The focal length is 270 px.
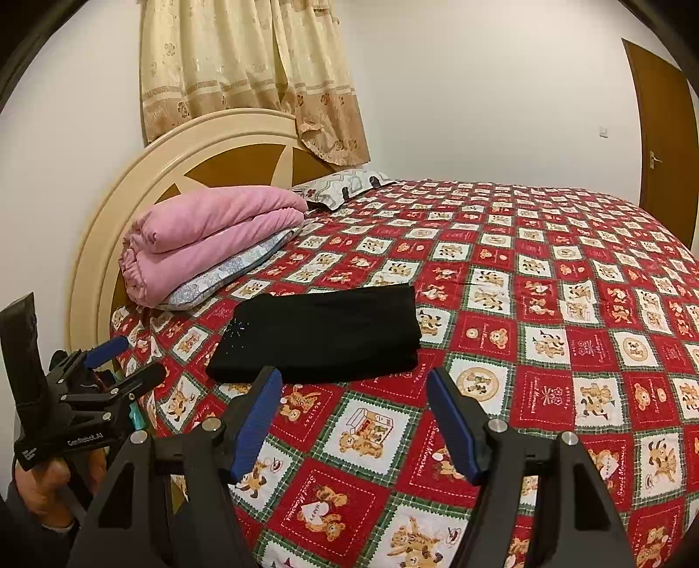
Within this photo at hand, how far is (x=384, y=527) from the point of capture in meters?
0.169

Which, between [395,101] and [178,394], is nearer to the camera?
[178,394]

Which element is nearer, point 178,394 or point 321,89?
point 178,394

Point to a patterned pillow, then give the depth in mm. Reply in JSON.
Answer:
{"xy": [345, 186], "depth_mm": 1097}

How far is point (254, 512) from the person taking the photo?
0.640ft

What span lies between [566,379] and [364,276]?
1.306 feet

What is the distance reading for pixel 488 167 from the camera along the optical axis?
1.727m

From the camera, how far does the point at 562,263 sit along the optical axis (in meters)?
0.448

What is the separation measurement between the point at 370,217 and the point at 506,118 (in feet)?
5.439

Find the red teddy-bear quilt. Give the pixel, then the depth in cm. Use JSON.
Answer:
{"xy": [546, 341], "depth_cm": 30.0}

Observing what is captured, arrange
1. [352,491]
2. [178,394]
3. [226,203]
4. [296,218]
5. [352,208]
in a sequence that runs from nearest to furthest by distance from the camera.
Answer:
1. [352,491]
2. [178,394]
3. [226,203]
4. [296,218]
5. [352,208]

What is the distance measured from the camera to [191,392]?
34.0 centimetres

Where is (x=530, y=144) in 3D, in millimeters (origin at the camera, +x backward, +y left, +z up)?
(-1452, -1359, 1168)

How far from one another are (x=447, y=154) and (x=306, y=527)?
227.9cm

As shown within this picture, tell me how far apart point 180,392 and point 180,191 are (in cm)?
75.8

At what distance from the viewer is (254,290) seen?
1.841ft

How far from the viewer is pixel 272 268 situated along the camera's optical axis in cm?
65.5

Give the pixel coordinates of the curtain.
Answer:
(245,66)

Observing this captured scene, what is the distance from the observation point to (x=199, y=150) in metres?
0.782

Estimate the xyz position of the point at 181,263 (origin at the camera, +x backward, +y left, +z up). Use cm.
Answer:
(-52.3, 38.4, 8.0)
